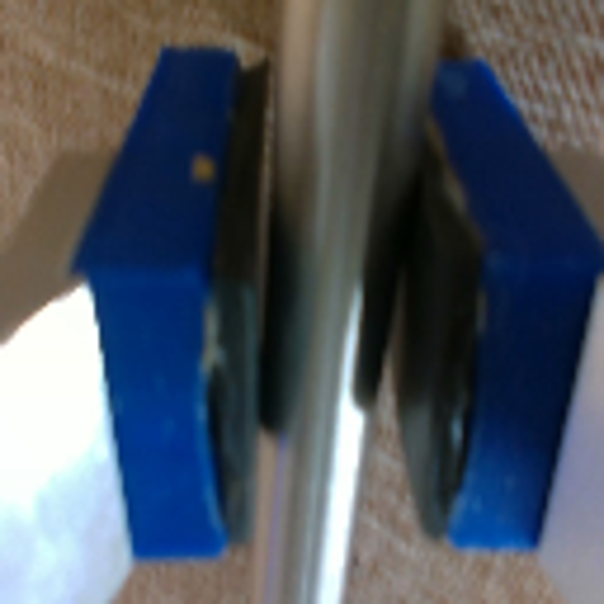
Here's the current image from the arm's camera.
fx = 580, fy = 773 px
Along the viewing direction, how far away is the spot at (92, 35)? Give it in centimeters. 22.2
